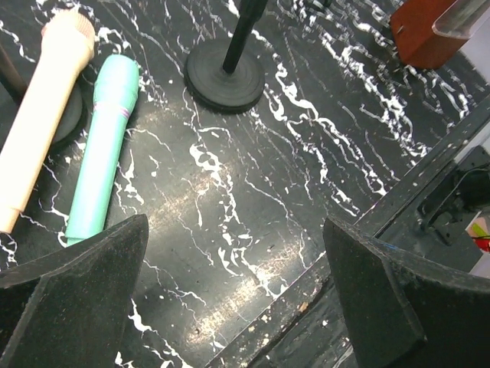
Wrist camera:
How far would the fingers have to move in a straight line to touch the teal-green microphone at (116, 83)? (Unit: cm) roughly 24.5 cm
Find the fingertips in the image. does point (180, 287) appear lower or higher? lower
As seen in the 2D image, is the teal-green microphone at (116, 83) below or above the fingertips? above
